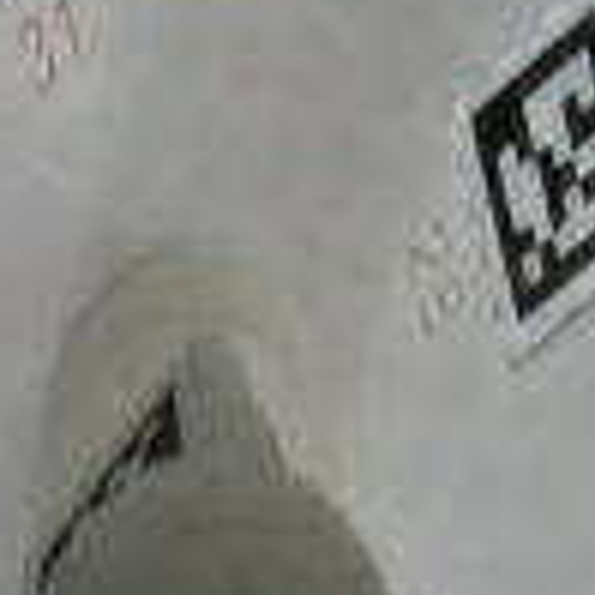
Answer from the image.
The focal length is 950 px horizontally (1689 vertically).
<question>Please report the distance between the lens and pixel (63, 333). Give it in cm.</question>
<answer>13.5 cm</answer>
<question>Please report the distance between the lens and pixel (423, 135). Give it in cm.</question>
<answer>14.2 cm</answer>
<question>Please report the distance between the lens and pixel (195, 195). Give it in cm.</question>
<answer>13.7 cm</answer>
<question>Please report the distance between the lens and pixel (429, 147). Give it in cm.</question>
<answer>14.3 cm</answer>
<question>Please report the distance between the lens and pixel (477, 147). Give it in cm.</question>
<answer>14.4 cm</answer>
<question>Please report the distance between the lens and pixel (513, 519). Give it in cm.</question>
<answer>15.3 cm</answer>
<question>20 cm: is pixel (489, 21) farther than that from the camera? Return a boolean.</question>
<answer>false</answer>
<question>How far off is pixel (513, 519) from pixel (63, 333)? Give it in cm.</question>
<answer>7.1 cm</answer>
